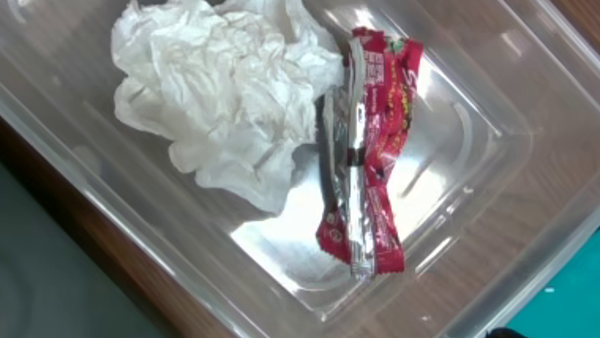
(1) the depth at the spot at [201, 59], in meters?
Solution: About 0.259 m.
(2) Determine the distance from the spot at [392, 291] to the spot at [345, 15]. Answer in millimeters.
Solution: About 172 mm.
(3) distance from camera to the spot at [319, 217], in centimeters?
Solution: About 31.8 cm.
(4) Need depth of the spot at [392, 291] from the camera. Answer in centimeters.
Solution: About 33.1 cm.
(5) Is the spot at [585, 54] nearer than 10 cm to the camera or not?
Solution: Nope.
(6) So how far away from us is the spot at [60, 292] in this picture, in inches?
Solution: About 11.8 in.
